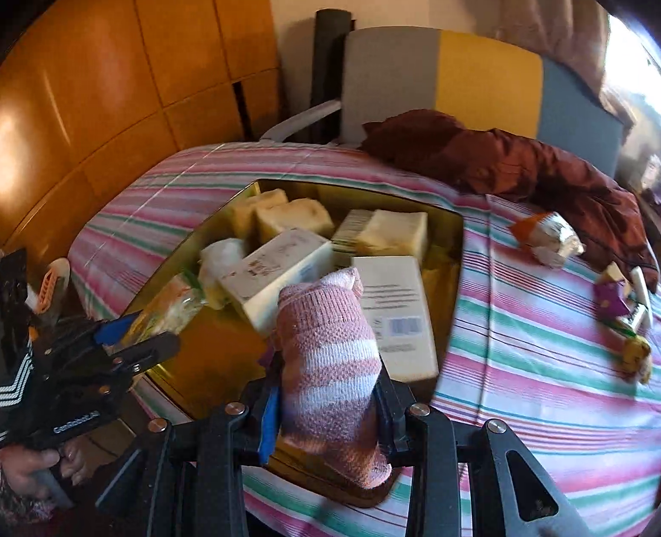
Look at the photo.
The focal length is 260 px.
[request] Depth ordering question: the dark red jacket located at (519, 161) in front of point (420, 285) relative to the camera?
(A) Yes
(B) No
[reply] (B) No
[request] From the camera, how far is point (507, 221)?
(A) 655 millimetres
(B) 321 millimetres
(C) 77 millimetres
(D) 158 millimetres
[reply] (B) 321 millimetres
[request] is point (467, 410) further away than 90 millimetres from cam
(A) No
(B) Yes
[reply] (B) Yes
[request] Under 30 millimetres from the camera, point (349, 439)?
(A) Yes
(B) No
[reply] (B) No
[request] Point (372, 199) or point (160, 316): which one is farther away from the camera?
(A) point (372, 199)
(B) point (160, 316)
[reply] (A) point (372, 199)
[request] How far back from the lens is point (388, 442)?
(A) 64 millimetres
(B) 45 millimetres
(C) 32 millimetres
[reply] (A) 64 millimetres
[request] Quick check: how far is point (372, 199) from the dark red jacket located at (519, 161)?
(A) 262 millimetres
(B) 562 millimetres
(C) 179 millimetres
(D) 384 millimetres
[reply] (A) 262 millimetres
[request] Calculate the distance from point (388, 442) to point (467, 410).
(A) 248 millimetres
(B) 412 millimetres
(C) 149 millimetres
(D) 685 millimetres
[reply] (C) 149 millimetres
